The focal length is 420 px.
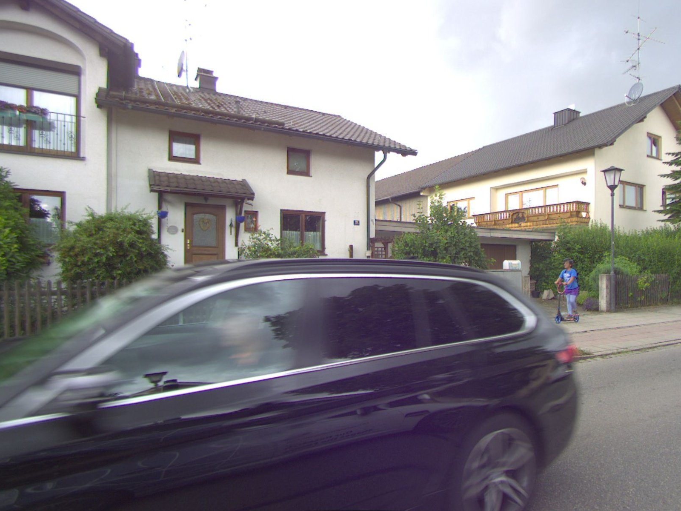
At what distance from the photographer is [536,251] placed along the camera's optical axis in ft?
62.5

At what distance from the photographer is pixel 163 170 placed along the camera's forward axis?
10765 mm

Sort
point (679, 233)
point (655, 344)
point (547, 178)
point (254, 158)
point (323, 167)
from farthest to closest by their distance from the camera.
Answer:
point (547, 178) > point (679, 233) > point (323, 167) > point (254, 158) > point (655, 344)

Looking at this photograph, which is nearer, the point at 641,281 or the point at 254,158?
the point at 254,158

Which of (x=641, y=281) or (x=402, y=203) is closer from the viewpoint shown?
(x=641, y=281)

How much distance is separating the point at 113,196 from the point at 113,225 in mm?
4110

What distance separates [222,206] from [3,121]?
197 inches

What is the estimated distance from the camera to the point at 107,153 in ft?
33.9

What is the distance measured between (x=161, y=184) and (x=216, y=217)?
1.92m

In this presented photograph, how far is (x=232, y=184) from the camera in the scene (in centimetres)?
1109

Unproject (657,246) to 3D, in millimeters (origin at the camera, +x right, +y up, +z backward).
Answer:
(11227, 310, -14448)

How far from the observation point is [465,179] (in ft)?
88.4

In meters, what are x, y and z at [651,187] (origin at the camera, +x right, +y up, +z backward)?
(17.04, 3.58, -22.39)

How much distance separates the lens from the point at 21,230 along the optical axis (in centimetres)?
833

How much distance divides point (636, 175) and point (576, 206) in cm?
533

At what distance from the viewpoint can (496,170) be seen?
81.1 feet

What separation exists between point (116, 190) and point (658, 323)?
1362cm

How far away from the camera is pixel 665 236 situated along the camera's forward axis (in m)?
14.5

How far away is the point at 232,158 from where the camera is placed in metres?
11.7

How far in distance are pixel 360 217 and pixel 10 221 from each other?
8798 millimetres

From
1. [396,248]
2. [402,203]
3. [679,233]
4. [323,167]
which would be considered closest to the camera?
[396,248]

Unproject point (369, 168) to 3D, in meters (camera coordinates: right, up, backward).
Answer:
(0.92, 2.64, -13.30)

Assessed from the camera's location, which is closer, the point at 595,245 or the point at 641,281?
the point at 641,281
